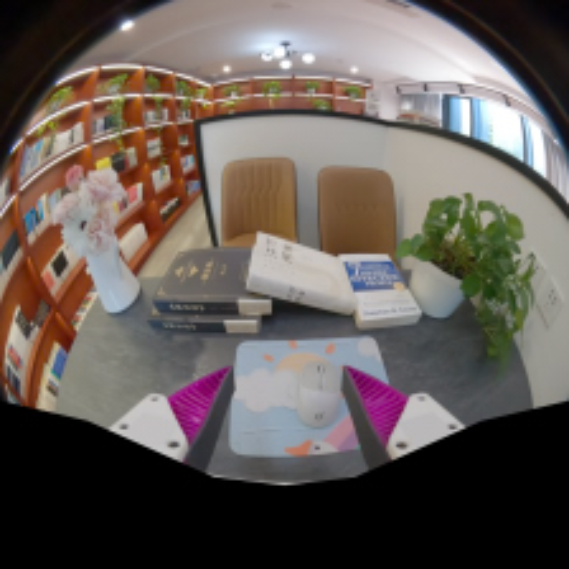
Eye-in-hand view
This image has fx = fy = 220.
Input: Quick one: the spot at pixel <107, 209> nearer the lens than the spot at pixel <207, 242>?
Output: Yes
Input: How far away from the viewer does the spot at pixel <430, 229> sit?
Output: Roughly 315mm.
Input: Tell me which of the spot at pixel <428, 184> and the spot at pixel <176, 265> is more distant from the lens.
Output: The spot at pixel <428, 184> lies farther out.
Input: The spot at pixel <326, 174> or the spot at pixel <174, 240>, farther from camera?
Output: The spot at pixel <174, 240> sits farther back.
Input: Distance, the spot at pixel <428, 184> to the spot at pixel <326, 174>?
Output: They're about 475mm apart.
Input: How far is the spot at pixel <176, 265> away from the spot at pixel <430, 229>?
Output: Best guess: 517mm.
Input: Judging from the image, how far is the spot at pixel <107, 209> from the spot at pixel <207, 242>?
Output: It's about 1990mm.
